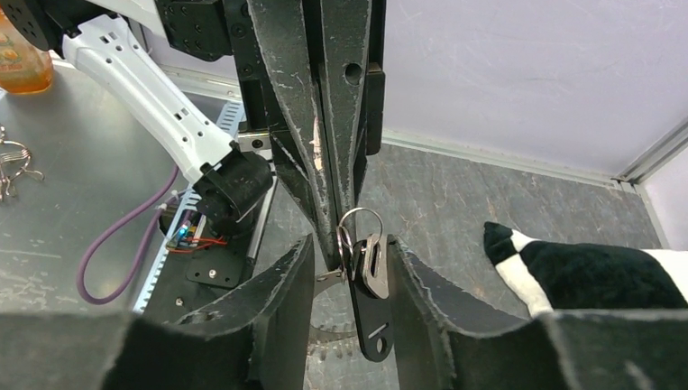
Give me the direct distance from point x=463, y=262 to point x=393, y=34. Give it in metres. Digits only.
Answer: 0.388
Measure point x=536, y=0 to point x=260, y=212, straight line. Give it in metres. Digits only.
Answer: 0.521
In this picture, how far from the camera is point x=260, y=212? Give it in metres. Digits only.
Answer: 0.595
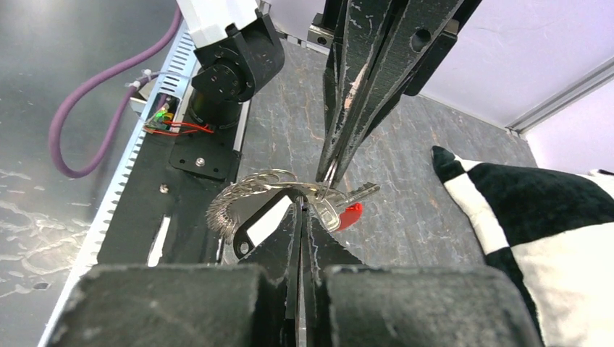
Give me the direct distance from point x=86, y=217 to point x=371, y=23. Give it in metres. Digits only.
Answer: 0.317
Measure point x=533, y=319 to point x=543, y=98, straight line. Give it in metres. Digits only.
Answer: 0.581
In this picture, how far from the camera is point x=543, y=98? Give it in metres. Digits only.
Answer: 0.772
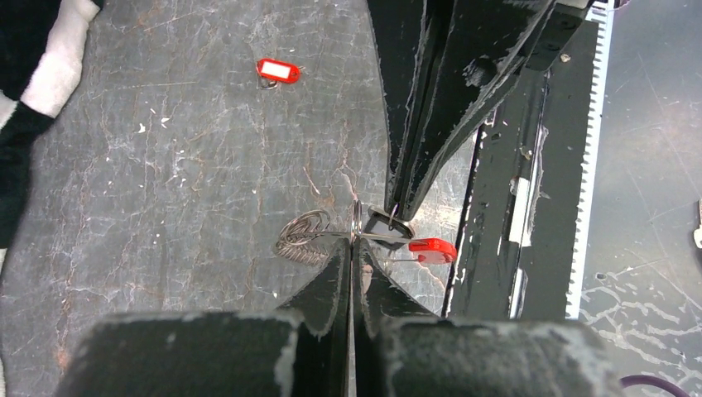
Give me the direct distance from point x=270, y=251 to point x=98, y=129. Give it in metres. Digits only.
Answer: 0.227
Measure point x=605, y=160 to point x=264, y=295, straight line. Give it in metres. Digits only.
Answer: 0.385
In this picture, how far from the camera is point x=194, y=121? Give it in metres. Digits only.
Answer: 0.381
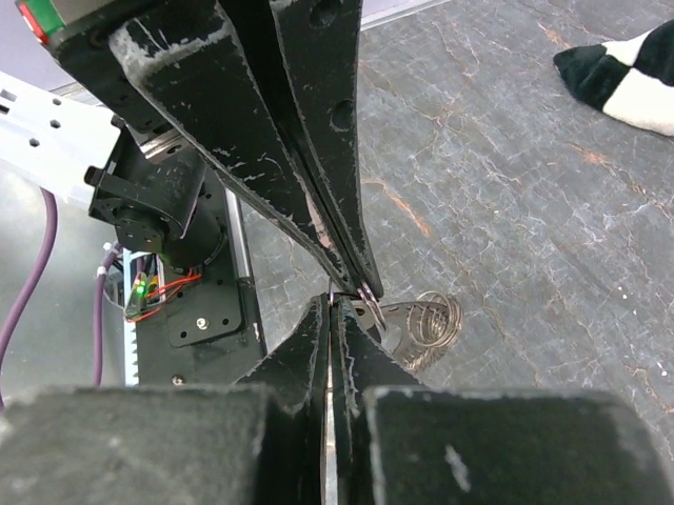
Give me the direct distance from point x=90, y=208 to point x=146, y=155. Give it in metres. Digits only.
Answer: 0.190
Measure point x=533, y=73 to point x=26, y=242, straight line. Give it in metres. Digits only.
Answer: 0.572
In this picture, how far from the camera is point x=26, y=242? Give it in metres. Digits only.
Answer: 0.495
